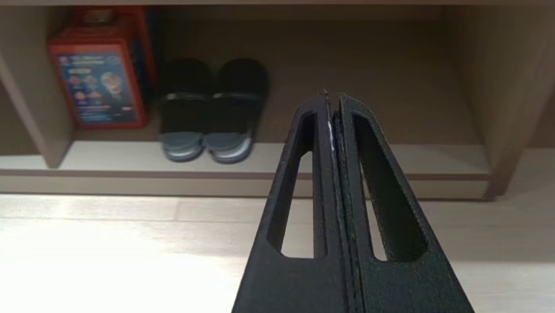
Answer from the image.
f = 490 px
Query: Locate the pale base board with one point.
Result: [232, 183]
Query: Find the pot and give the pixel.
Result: Not in view.
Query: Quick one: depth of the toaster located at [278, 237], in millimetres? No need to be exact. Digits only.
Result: Not in view.
